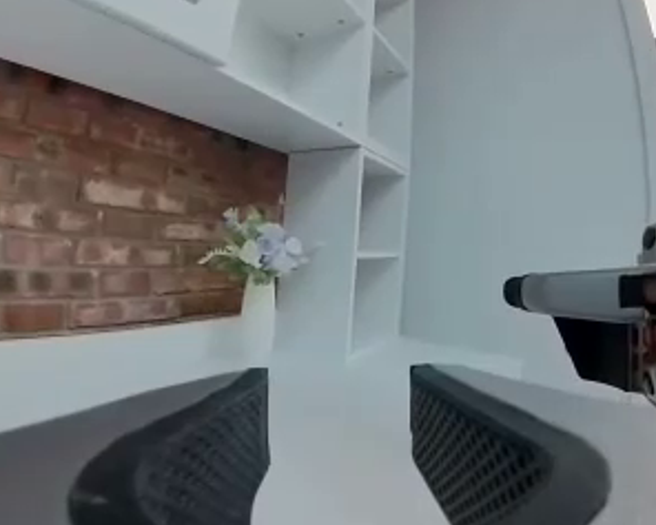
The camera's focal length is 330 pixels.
How big is the depth gap between the surface at (293, 275) and the surface at (80, 9) in millimeters?
605
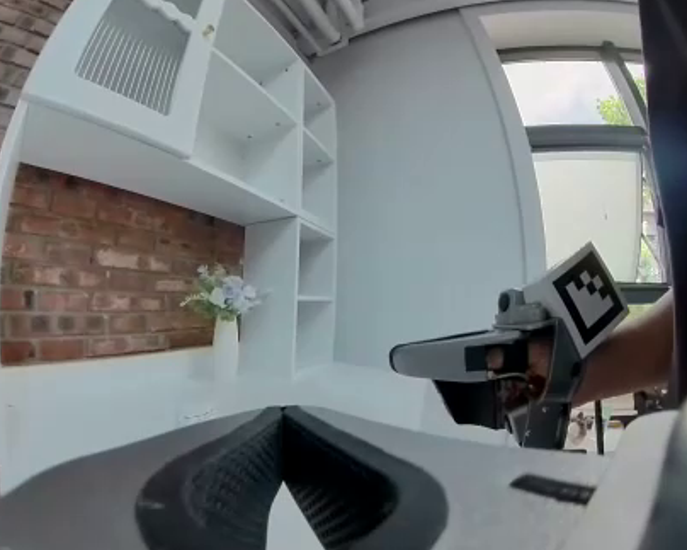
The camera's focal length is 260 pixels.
How big is the depth gap between the surface at (141, 426) and the surface at (124, 133) in millimeters?
53
